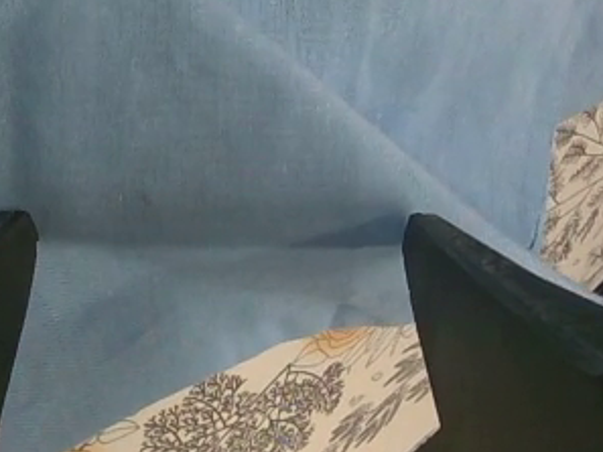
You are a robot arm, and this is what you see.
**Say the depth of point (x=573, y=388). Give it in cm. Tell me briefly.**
The scene depth at point (x=573, y=388) is 8.4 centimetres.

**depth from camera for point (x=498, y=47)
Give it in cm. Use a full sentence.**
From where the picture was taken, point (x=498, y=47) is about 20.7 centimetres away.

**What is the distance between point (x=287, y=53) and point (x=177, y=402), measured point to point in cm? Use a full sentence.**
The vector from point (x=287, y=53) to point (x=177, y=402) has a length of 10.2 centimetres.

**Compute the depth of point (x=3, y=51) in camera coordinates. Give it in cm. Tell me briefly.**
Measured from the camera, point (x=3, y=51) is 12.0 centimetres away.

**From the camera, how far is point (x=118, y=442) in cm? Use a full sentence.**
From the viewpoint of this photo, point (x=118, y=442) is 20.3 centimetres away.

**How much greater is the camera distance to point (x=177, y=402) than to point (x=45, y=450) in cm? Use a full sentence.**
From the camera, point (x=177, y=402) is more distant than point (x=45, y=450) by 3.8 centimetres.

